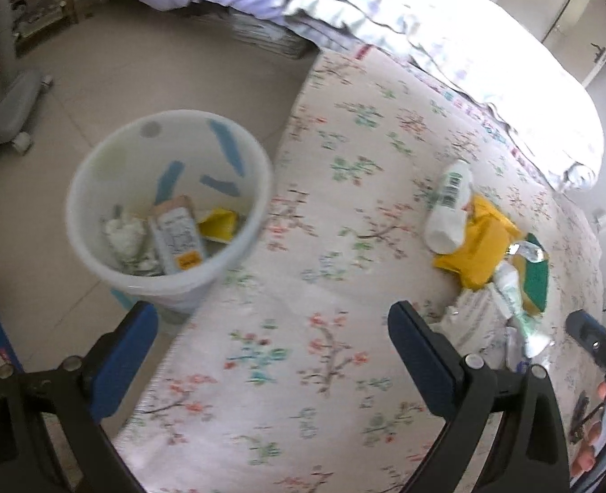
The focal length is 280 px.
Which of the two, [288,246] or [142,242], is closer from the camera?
[288,246]

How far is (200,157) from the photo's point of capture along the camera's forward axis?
286 millimetres

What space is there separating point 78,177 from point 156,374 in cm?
18.4

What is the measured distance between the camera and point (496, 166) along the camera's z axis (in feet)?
1.056

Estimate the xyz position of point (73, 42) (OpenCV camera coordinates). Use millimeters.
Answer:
(-947, -856, 601)

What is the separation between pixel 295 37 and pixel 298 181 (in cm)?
78.1

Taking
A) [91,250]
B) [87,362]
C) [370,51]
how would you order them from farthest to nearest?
[370,51]
[91,250]
[87,362]

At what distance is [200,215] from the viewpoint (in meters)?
0.338

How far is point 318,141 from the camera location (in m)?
0.240

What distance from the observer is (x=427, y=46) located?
11.96 inches

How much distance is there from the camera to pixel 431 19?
29.8 centimetres

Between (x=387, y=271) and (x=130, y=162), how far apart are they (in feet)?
0.899

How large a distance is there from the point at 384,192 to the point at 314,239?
8.7 cm

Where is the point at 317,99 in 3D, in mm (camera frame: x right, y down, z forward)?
(19, -159, 270)

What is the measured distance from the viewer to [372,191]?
23.7cm

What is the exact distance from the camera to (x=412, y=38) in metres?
0.312

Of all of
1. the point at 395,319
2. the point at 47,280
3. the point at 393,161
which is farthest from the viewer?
the point at 47,280

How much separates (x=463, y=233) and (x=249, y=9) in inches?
26.36

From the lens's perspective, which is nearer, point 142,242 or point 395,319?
point 395,319

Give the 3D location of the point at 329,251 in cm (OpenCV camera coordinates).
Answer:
(2.0, 0.4, 20.5)

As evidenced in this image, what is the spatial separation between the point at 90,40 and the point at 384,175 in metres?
1.260

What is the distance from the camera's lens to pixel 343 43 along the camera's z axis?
0.428 m

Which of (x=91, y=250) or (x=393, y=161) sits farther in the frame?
(x=393, y=161)
